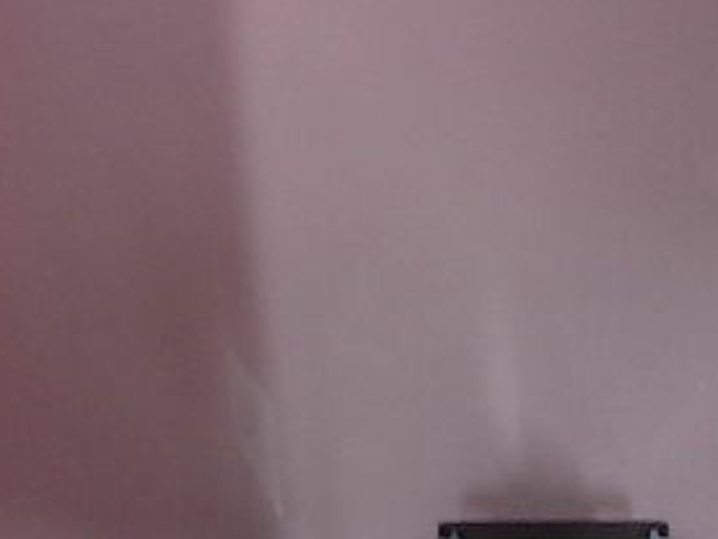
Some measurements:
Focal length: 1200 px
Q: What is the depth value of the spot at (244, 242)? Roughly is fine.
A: 7 inches
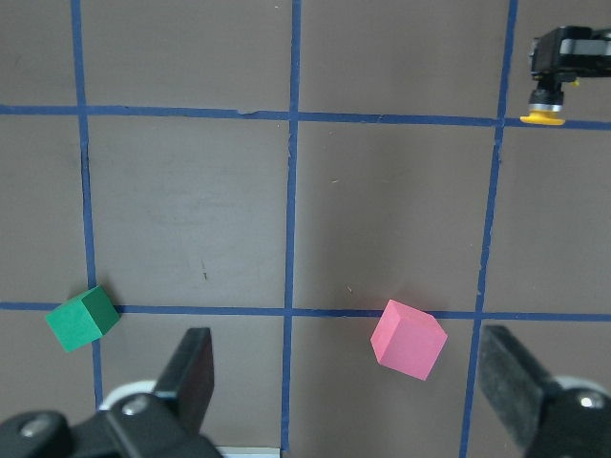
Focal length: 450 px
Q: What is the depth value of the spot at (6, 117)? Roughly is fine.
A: 20 inches
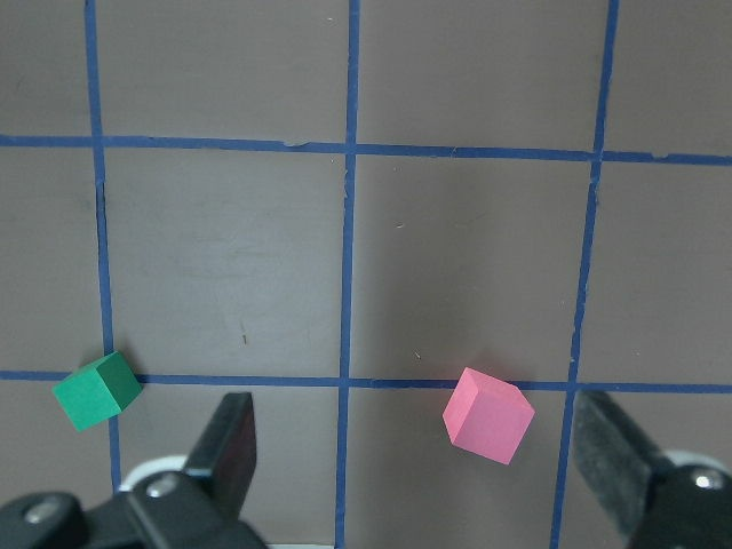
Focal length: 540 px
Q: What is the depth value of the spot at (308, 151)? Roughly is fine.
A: 20 inches
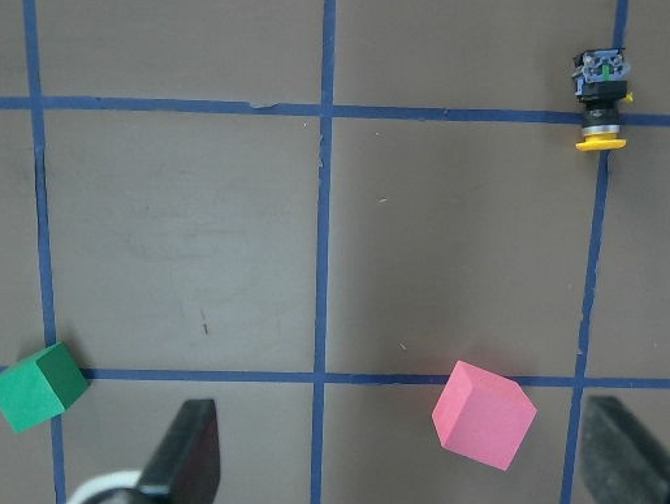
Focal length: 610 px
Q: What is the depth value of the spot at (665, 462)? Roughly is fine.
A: 4 inches
